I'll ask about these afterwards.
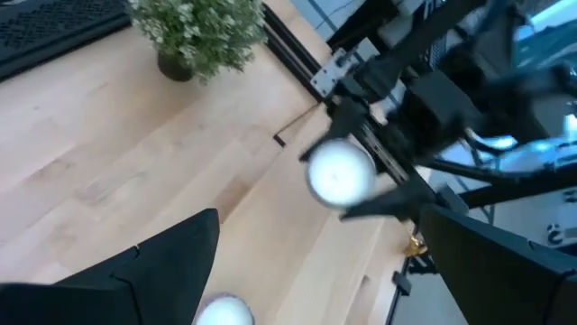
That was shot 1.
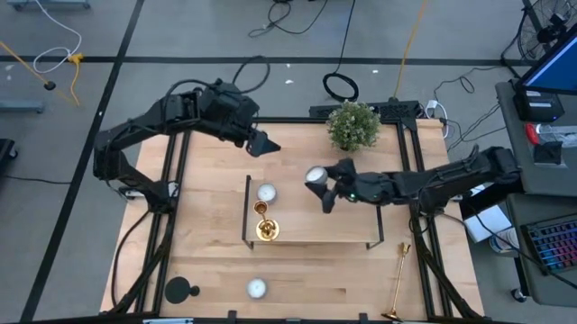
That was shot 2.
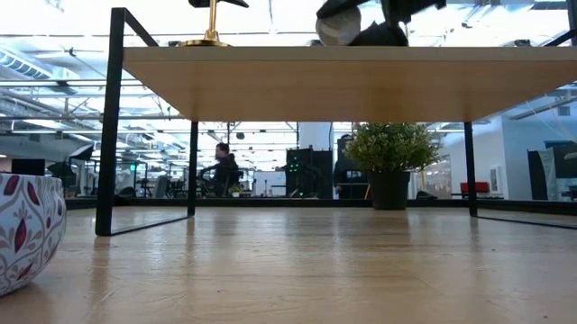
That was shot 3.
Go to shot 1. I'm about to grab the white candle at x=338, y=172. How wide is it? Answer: 6.0cm.
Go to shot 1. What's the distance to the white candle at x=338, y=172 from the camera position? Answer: 25.5cm.
